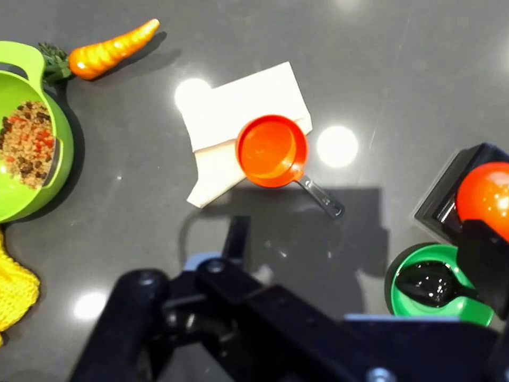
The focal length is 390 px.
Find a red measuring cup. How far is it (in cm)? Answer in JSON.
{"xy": [271, 152], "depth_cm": 51.6}
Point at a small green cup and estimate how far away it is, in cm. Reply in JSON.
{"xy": [462, 309], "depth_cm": 50.6}
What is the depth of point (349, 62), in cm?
55.5
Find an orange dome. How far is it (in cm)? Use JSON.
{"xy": [499, 196], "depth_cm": 42.0}
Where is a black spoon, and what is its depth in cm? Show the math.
Location: (424, 284)
Edge pixels: (434, 261), (440, 307)
Span in the image = √((440 - 434)² + (307 - 261)²) = 46 px
Actual span ≈ 5.7 cm
Depth = focal length · actual span / span in the image = 390 · 5.7 / 46 = 48.3 cm
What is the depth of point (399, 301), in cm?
50.6
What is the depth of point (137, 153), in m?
0.550
